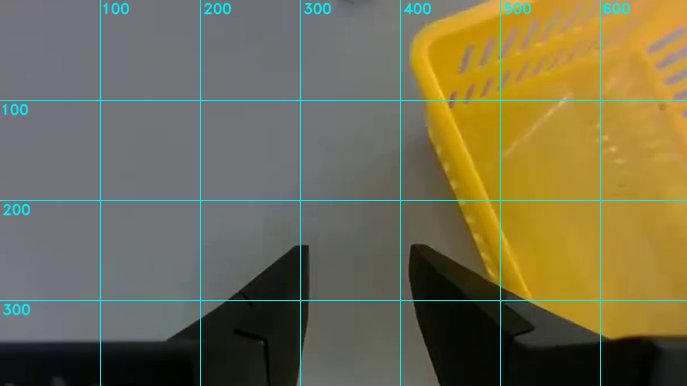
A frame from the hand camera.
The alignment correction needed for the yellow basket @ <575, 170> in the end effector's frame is 3.6 inches to the right and 0.6 inches up.
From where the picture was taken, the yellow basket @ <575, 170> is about 6.2 inches away.
